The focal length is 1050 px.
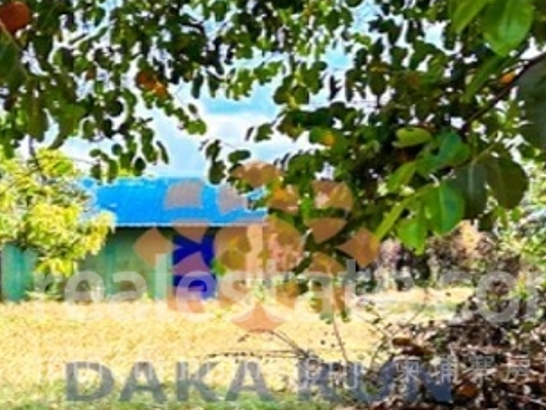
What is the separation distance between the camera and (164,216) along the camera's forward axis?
581 inches

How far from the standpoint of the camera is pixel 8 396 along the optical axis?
6.73 metres

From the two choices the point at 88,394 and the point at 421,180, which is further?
the point at 88,394

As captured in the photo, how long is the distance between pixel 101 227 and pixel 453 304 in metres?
7.02

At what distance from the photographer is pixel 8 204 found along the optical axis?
11165 mm

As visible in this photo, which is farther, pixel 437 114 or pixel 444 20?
pixel 444 20

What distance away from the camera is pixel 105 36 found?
325 cm

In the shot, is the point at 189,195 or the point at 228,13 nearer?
the point at 228,13

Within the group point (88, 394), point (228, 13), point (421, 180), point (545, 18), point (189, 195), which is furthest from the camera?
point (189, 195)

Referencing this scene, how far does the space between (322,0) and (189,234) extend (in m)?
9.37

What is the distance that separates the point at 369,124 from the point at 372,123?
0.07ft

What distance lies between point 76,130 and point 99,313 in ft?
29.9

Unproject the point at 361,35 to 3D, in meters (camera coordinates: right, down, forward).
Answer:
(0.29, -0.55, 3.52)

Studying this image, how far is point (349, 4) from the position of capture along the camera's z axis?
139 inches

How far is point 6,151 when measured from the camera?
286 centimetres

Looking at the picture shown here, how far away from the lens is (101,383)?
7.11 meters

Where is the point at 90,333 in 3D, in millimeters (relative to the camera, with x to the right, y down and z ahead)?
(-1792, 1268, 10209)

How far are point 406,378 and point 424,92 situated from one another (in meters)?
4.11

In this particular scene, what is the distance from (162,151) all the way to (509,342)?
3350 millimetres

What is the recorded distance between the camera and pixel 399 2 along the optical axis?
10.8 ft

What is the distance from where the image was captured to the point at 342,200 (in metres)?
2.47

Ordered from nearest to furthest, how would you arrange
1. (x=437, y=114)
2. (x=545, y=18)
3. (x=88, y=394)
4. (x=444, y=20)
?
(x=545, y=18)
(x=437, y=114)
(x=444, y=20)
(x=88, y=394)

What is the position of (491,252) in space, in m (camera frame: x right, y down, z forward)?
(1.45, 0.33, 7.01)
